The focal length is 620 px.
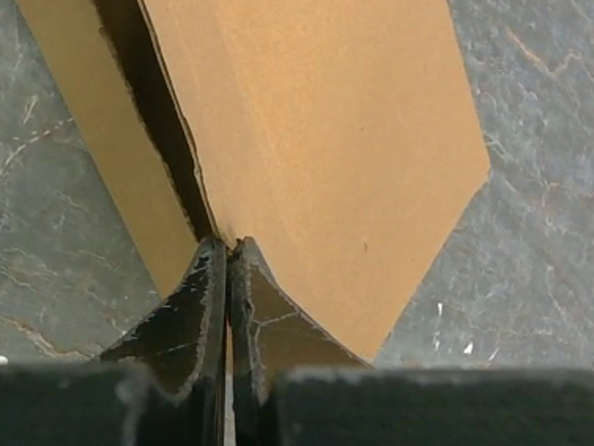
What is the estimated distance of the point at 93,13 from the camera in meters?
0.19

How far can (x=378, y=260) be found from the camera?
0.841 feet

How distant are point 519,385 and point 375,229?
219 mm

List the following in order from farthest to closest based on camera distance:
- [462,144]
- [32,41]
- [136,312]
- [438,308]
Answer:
[438,308]
[462,144]
[136,312]
[32,41]

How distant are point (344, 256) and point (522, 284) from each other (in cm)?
31.1

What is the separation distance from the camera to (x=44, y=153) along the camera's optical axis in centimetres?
24.2

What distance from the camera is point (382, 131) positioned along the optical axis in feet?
0.84

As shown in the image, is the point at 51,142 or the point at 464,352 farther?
the point at 464,352

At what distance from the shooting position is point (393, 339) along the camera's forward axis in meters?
0.40

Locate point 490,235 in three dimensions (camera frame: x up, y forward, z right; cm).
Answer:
(-0.9, 46.9, 14.2)

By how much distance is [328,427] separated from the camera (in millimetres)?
33

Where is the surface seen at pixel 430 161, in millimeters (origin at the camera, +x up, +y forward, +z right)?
(29, 292, 62)

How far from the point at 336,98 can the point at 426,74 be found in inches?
3.06

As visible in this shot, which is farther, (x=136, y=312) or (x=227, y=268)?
(x=136, y=312)

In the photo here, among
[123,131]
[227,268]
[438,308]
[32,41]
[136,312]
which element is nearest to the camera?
[227,268]

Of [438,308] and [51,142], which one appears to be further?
[438,308]

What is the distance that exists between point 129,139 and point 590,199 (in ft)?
1.61

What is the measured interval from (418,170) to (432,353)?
0.603ft

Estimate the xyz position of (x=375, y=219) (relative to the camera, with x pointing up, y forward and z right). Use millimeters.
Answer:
(2, 253, 31)

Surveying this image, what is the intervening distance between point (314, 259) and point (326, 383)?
0.616 feet

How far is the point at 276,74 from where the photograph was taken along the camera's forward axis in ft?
0.65

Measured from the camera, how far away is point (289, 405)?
0.04 m

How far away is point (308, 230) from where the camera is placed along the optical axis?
21.6cm
